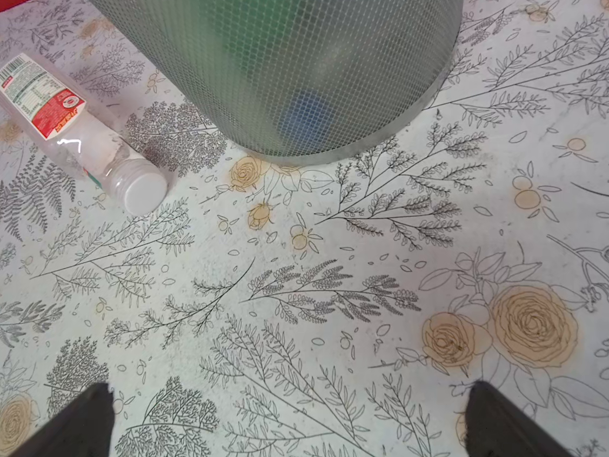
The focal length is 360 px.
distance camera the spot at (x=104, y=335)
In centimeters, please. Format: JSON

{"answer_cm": 28}

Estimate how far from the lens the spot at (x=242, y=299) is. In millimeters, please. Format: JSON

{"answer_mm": 252}

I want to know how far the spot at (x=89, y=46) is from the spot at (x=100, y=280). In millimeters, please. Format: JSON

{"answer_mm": 295}

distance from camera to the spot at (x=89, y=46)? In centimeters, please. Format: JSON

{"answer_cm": 42}

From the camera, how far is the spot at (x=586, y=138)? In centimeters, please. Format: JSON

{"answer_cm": 22}

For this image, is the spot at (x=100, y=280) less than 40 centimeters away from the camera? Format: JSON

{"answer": true}

